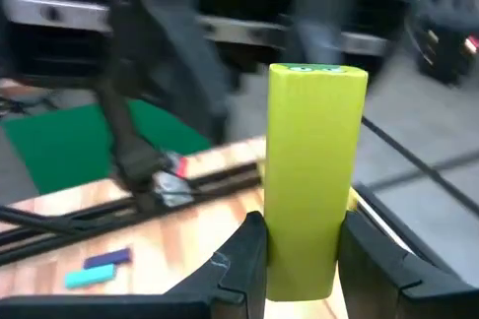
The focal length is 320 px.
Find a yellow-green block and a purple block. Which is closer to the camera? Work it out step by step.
Yellow-green block: pixel (315, 92), depth ≈ 7.8 cm
Purple block: pixel (116, 257), depth ≈ 56.0 cm
Comparison: 7.8 < 56.0
Closer: yellow-green block
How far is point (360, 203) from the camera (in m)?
0.630
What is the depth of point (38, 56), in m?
0.138
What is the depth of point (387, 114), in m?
2.681
